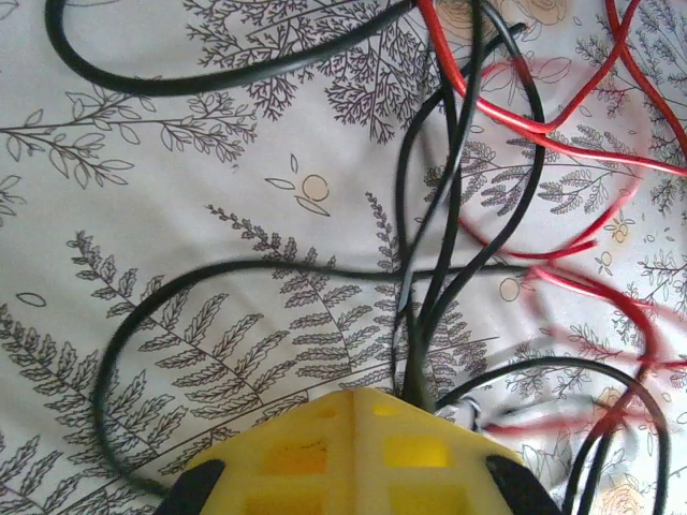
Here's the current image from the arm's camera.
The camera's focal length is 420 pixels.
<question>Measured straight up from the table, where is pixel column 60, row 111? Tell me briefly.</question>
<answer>Its height is 0.0 cm.</answer>
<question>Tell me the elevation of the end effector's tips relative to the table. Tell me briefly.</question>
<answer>I'd estimate 1.7 cm.</answer>
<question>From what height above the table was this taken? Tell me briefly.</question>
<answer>The camera is at 10.4 cm.</answer>
